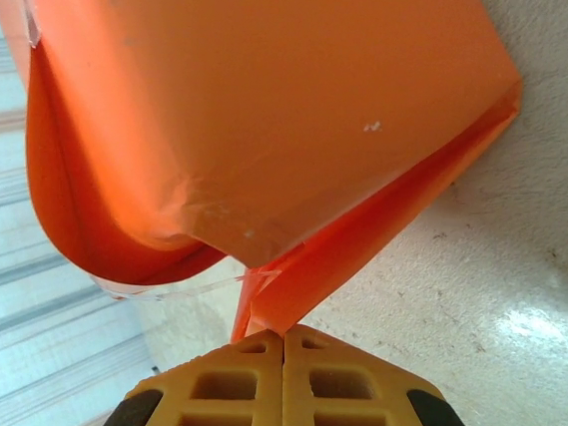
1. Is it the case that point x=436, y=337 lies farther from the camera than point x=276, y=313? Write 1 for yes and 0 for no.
1
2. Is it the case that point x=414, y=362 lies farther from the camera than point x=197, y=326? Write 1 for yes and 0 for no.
0
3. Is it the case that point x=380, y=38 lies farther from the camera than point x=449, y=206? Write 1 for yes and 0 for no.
0
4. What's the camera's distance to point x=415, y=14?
About 6.5 cm
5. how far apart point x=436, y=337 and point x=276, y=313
About 5.7 cm
